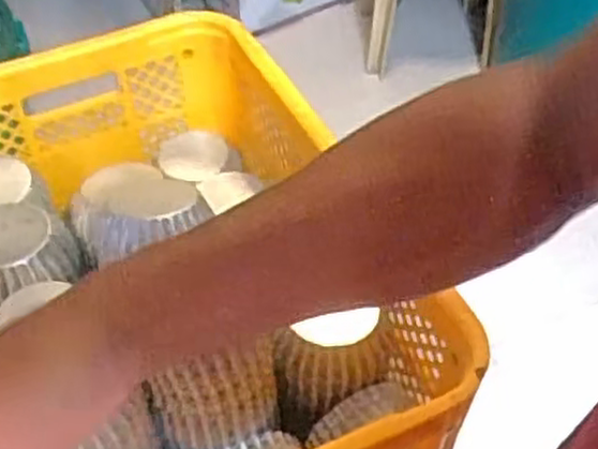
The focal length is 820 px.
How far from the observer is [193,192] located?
705 mm

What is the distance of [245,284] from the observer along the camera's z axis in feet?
1.061

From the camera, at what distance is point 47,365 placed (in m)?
0.279

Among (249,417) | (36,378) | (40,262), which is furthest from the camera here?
(40,262)

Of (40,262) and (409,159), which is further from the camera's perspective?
(40,262)

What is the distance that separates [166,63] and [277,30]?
1537mm

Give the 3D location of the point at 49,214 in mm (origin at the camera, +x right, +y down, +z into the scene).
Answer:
(-229, -8, 750)

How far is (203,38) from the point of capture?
34.03 inches

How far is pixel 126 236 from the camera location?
0.642m

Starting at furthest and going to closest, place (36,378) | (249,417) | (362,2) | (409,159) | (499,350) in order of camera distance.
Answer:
(362,2)
(499,350)
(249,417)
(409,159)
(36,378)

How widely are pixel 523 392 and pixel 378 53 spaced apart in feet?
4.599

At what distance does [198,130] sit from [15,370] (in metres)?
0.679

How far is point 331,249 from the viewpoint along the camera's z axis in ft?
1.086

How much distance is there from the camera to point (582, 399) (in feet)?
3.034

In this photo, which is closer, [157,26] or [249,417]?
[249,417]

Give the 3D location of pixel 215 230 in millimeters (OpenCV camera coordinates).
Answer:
(-33, 3, 320)

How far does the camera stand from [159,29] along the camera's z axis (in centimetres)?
85.6

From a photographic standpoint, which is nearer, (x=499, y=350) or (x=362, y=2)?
(x=499, y=350)

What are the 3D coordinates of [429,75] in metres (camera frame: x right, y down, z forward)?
(0.331, -0.376, 2.123)

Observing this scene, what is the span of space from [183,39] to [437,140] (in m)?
0.573

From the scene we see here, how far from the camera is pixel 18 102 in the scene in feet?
2.734

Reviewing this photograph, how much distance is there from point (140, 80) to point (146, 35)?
4.7 cm

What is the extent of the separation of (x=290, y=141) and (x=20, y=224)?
10.14 inches
